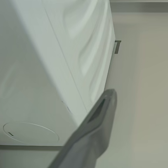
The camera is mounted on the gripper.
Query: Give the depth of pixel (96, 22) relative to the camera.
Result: Somewhere near 544 mm.
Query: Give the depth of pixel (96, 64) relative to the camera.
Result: Somewhere near 531 mm.
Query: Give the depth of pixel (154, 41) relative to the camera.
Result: Somewhere near 759 mm.
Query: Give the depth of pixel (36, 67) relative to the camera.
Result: Somewhere near 305 mm.
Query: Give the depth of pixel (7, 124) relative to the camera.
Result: Somewhere near 443 mm.
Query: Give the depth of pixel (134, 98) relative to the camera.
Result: Somewhere near 575 mm.
